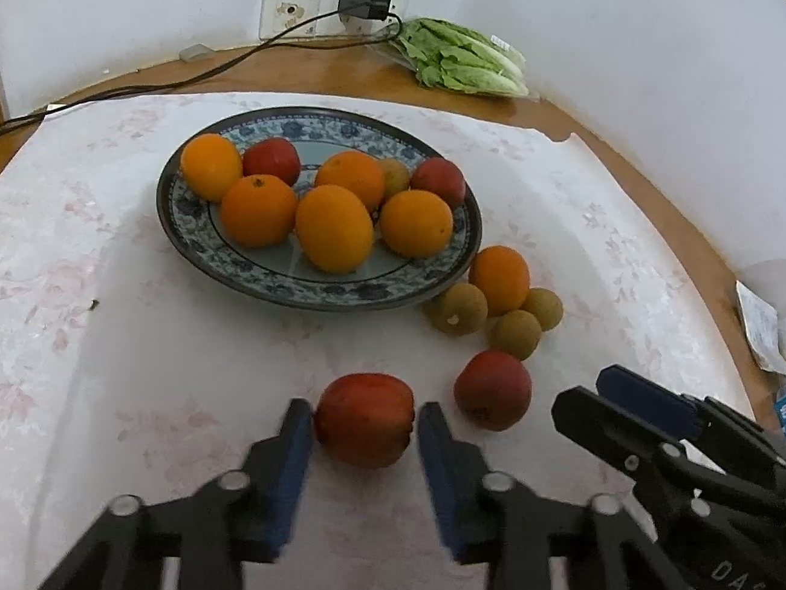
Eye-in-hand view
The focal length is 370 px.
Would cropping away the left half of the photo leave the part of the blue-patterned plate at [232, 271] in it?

No.

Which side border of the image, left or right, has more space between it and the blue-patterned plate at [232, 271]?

Right.

